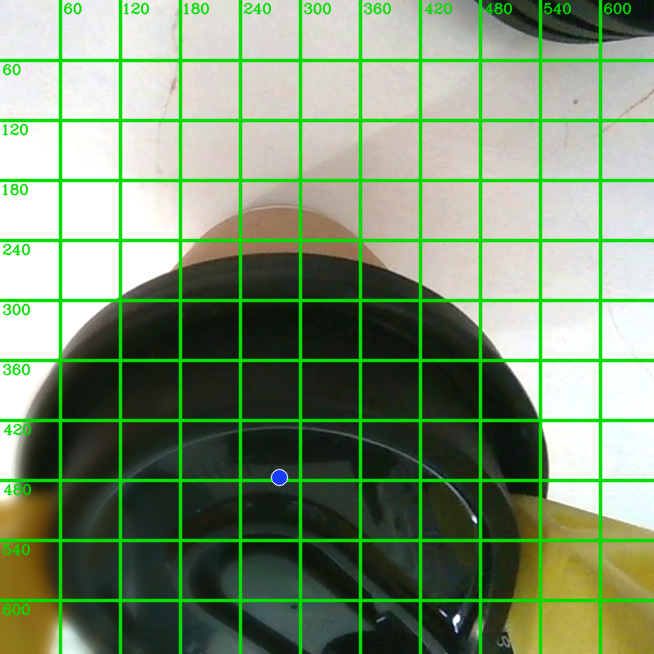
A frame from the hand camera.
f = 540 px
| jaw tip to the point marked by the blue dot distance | 2.4 cm |
